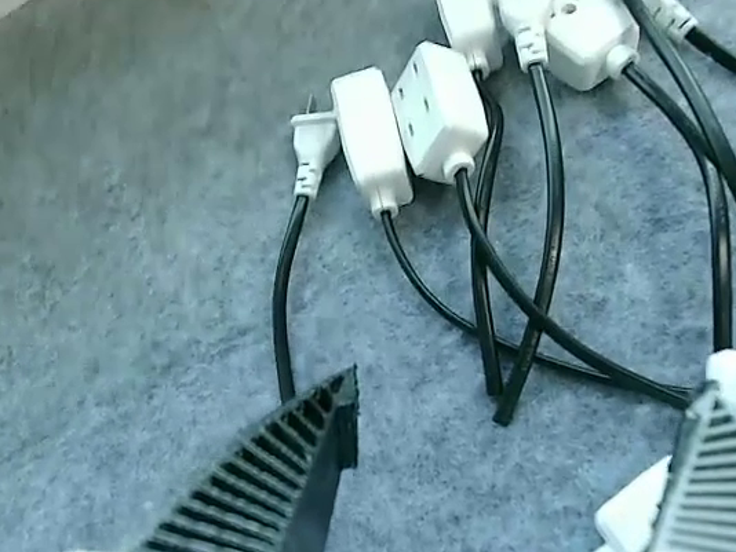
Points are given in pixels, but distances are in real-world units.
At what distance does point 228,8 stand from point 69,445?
0.648ft

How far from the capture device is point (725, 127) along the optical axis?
202 millimetres

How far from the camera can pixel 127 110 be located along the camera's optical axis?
11.14 inches

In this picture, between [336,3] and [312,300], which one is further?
[336,3]

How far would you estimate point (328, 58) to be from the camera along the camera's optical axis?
261 mm

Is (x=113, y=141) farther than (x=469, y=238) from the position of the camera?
Yes

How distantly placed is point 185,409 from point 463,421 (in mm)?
99

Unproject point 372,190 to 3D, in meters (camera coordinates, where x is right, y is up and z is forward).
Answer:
(0.002, 0.029, 0.215)

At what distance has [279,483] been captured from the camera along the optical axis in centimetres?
9.6

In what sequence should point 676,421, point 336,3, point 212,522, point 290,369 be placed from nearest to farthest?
point 212,522 → point 676,421 → point 290,369 → point 336,3

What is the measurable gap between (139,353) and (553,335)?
15.0cm

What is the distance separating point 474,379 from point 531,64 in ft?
0.35

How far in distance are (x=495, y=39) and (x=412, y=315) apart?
0.11 meters

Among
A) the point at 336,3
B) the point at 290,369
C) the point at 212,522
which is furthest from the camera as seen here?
the point at 336,3

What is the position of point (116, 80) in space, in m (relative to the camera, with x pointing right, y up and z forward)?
(-0.115, 0.090, 0.292)

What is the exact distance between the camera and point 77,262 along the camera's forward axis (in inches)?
10.23

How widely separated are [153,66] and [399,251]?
157 millimetres

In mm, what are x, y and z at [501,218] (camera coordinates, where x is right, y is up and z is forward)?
(46, 20, 213)

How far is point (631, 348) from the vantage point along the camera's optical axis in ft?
0.61

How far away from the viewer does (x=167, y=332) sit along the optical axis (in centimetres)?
23.5

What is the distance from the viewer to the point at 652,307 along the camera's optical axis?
18.8 centimetres

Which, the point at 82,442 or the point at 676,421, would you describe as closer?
the point at 676,421

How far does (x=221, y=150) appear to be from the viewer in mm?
260
